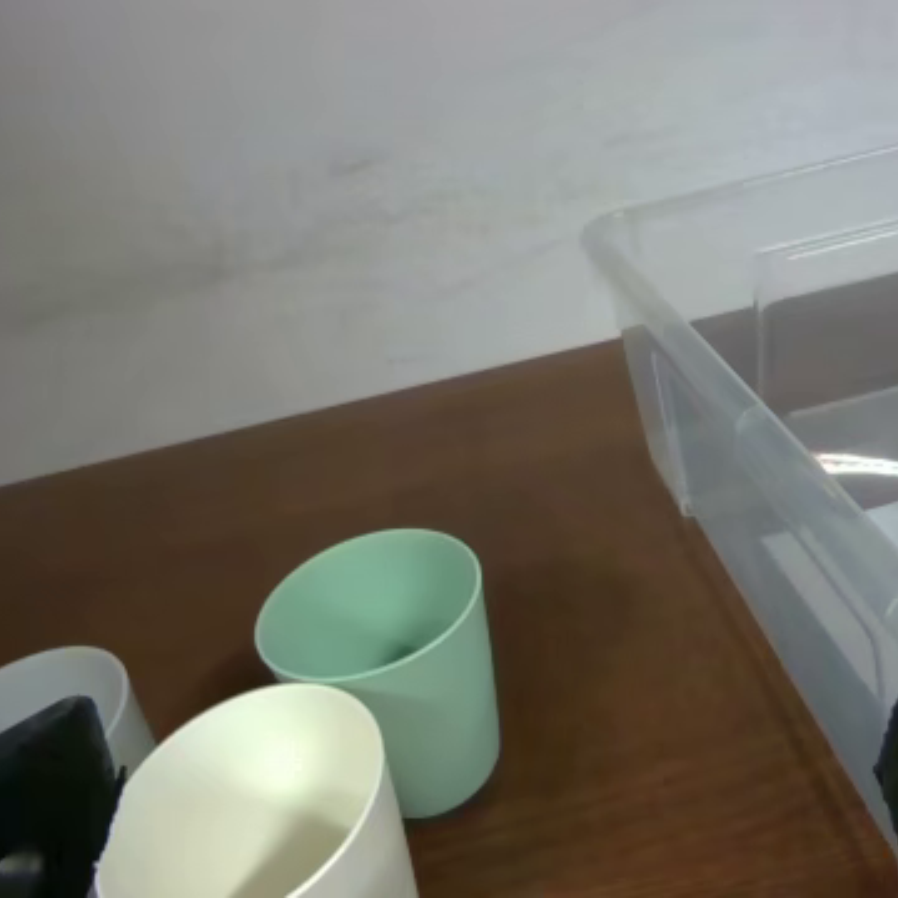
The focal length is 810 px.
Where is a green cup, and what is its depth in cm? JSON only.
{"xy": [372, 614], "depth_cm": 32.0}
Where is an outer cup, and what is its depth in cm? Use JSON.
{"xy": [258, 814], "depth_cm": 25.5}
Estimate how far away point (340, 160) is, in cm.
55.4
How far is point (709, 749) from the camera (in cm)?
29.5
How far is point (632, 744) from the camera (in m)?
0.305
